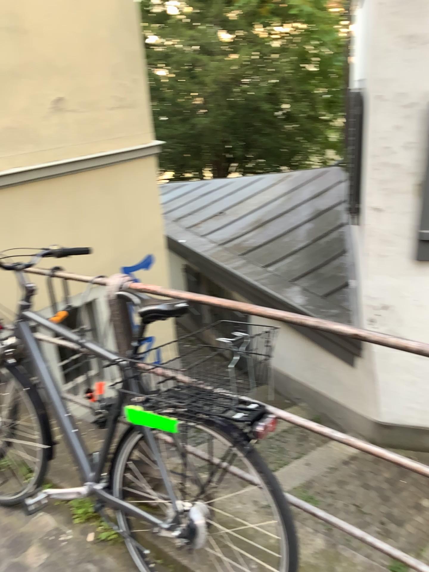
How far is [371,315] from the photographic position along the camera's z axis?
4172 mm

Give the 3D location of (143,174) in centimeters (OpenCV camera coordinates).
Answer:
(-71, -107, 462)

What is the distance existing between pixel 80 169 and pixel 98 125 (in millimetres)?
429

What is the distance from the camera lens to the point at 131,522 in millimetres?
1740

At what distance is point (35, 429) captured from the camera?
2348mm

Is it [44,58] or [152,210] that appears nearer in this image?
[44,58]

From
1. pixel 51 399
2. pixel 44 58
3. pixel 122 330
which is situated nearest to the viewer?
pixel 122 330

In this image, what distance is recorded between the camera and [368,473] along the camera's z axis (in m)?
4.23

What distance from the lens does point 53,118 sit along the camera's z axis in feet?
12.5

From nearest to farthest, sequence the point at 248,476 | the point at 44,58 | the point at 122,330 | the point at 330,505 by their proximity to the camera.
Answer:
1. the point at 122,330
2. the point at 248,476
3. the point at 44,58
4. the point at 330,505

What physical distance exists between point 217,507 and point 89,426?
2.81 feet

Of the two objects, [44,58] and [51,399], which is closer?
[51,399]

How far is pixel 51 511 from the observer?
2.02 m

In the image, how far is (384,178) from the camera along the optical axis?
3676mm

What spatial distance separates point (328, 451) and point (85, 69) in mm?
4075

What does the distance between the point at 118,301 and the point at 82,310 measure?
118 inches

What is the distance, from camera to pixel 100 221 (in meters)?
4.39

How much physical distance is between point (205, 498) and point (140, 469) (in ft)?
0.98

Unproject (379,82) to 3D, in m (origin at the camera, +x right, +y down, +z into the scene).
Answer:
(1.20, -1.47, 3.45)

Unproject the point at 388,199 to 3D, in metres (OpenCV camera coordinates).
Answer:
(1.36, -0.67, 3.71)

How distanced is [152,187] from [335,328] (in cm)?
380

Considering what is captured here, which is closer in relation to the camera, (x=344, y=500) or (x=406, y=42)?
(x=406, y=42)

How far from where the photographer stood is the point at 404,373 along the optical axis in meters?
4.26
